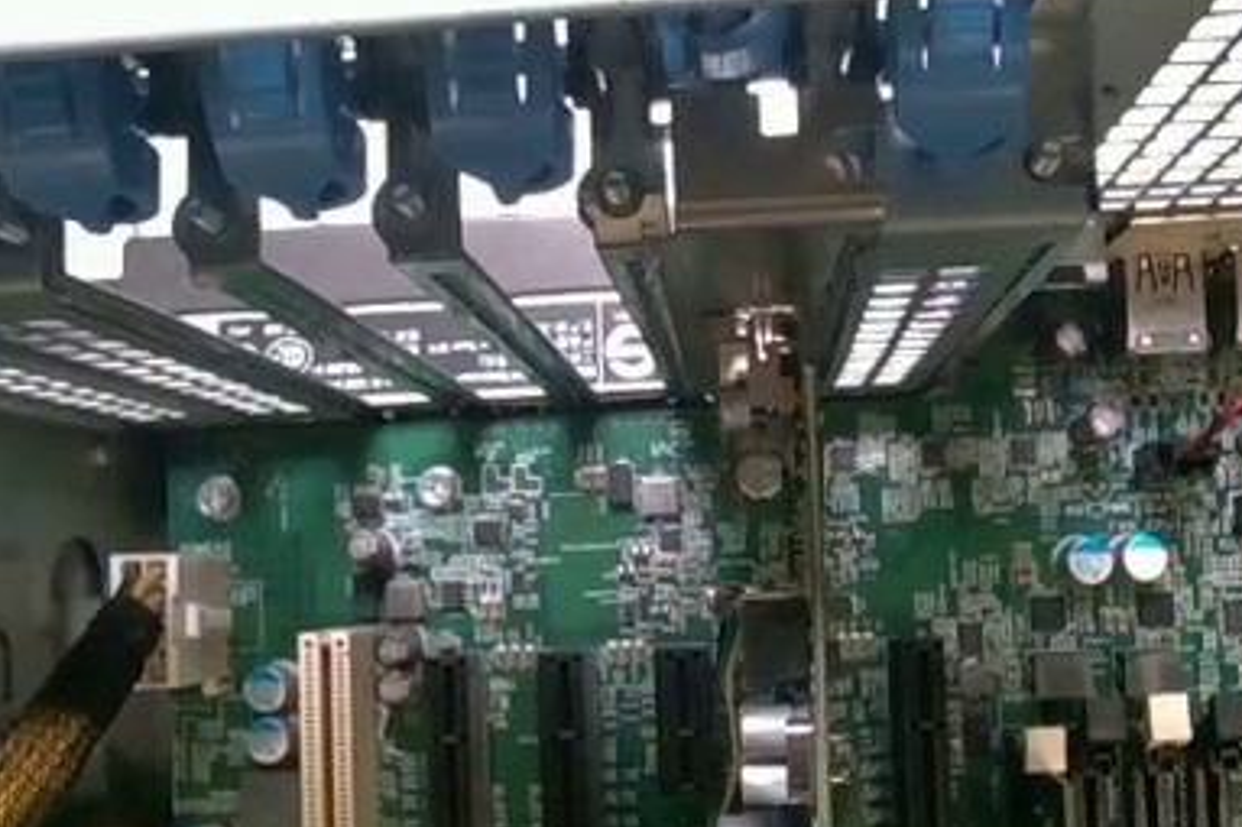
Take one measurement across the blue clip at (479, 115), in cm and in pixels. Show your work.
Actual size ≈ 1.2 cm
Edge pixels: (431, 122), (566, 104)
Size in the image = √((566 - 431)² + (122 - 104)²) = 136 px
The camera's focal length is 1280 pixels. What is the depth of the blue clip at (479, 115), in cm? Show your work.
Depth = focal length × actual size / size in the image = 1280 × 1.2 / 136 = 11.3 cm
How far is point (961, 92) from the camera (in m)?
0.109
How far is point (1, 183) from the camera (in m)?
0.126
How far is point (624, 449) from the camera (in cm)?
23.2
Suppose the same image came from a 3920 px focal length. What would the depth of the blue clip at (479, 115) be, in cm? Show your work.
Depth = focal length × actual size / size in the image = 3920 × 1.2 / 136 = 34.6 cm
